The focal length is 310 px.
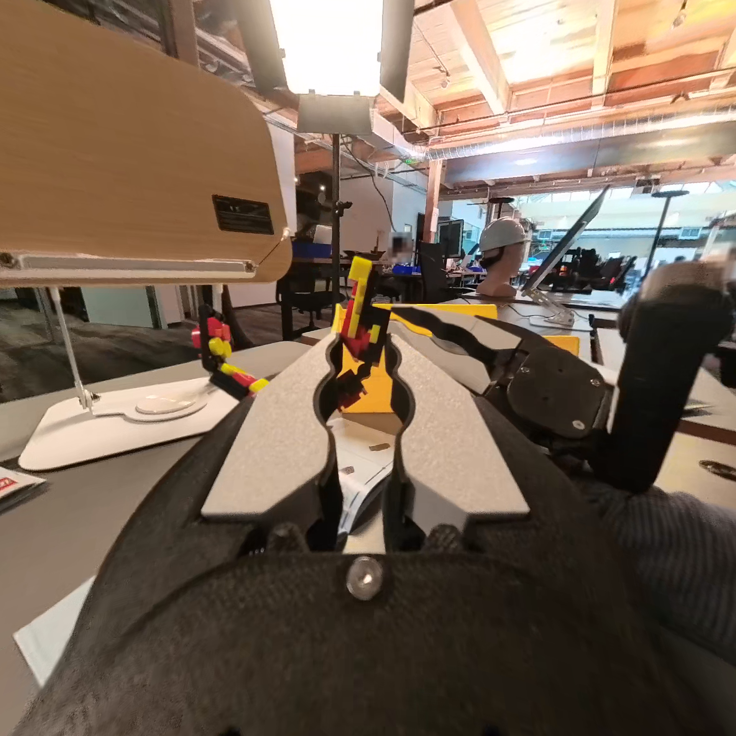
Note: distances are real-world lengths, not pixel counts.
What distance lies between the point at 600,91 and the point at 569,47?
0.687 metres

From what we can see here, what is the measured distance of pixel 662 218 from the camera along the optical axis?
4870 mm

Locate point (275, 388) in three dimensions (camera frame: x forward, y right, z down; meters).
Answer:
(0.098, -0.029, 0.007)

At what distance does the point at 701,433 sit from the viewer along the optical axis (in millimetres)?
371

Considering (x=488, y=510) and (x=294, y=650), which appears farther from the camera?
(x=488, y=510)

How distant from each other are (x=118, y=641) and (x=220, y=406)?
35.8cm

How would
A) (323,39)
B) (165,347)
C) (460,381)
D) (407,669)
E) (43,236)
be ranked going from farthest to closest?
(165,347)
(323,39)
(43,236)
(460,381)
(407,669)

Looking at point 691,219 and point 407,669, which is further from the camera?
point 691,219

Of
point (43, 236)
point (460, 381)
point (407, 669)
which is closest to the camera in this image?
point (407, 669)

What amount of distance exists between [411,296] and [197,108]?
4.244 meters

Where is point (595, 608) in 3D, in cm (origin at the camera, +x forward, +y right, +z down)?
(5.0, 3.7, 3.9)

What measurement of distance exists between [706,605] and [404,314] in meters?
0.229

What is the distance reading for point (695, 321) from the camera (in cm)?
11.5

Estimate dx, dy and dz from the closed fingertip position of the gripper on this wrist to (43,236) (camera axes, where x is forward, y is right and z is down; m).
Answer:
(0.106, -0.272, -0.095)

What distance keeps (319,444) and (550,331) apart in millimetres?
987

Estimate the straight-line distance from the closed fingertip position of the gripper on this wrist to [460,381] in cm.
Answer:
7.9

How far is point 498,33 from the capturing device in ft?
12.035

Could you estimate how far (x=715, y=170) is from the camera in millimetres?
4595

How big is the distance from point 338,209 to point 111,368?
2519 mm

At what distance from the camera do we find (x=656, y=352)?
0.128 m

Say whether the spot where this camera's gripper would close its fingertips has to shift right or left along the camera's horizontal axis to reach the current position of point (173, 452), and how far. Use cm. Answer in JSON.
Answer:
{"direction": "left", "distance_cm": 18.2}

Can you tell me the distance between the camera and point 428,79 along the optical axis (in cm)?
460.2

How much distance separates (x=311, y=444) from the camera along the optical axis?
0.260ft

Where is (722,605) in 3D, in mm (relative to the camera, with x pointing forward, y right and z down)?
(146, 167, 112)

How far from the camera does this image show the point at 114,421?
0.332 m

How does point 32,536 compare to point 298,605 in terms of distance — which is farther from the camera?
point 32,536

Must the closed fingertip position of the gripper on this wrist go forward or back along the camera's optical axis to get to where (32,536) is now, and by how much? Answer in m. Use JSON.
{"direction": "forward", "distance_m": 0.047}
